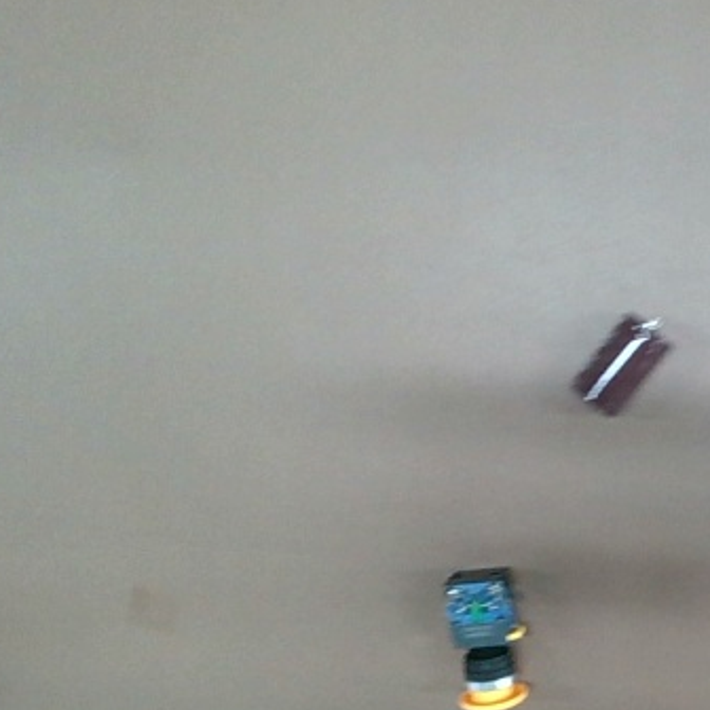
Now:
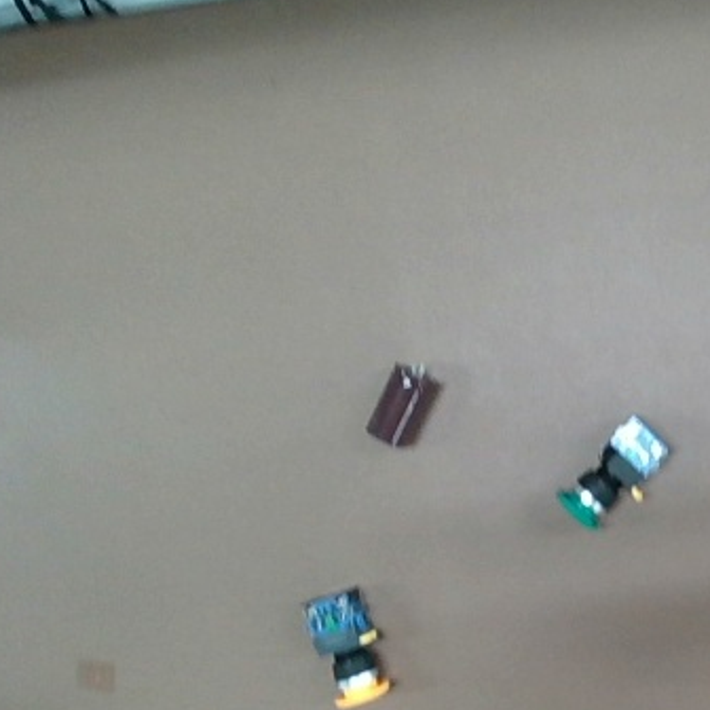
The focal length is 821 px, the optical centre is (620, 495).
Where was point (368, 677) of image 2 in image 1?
[507, 683]
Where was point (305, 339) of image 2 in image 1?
[512, 253]
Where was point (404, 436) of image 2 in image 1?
[611, 399]
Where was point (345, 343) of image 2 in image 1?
[562, 269]
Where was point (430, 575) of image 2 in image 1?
[600, 571]
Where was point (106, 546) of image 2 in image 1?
[198, 457]
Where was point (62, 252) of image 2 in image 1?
[210, 66]
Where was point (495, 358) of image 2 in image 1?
out of view
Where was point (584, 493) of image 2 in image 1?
out of view
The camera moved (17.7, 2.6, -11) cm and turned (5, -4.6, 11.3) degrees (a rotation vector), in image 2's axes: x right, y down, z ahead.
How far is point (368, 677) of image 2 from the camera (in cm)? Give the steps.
Same point in image 1: (507, 683)
Lens distortion: small
Corrected for the turn = (507, 683) rotated by (-5, 4.6, -11.3) degrees = (618, 771)
Shift in x = 618 − 368 = 250 px
Pixels from centre = 618 − 620 = -2 px
Depth = (focal length × move right − pixels from centre × move ahead) ÷ shift = (821 × 17.7 − (-2) × (-11)) ÷ 250 = (14531.7 − 22) ÷ 250 = 14509.7 ÷ 250 = 58.0 cm
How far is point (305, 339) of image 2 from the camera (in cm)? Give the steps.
Same point in image 1: (512, 253)
Lens distortion: small
Corrected for the turn = (512, 253) rotated by (-5, 4.6, -11.3) degrees = (543, 349)
Shift in x = 543 − 305 = 238 px
Pixels from centre = 543 − 620 = -77 px
Depth = (focal length × move right − pixels from centre × move ahead) ÷ shift = (821 × 17.7 − (-77) × (-11)) ÷ 238 = (14531.7 − 847) ÷ 238 = 13684.7 ÷ 238 = 57.5 cm
